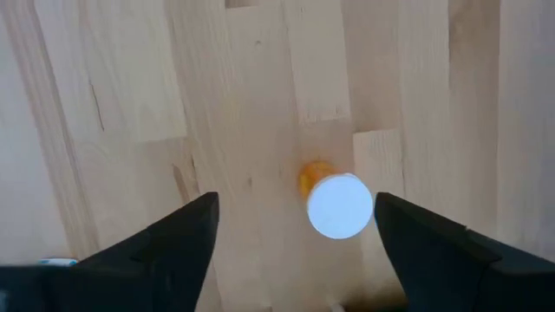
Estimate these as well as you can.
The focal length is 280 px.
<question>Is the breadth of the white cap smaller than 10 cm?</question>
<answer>Yes.</answer>
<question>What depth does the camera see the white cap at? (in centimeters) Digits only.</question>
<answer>18.5</answer>
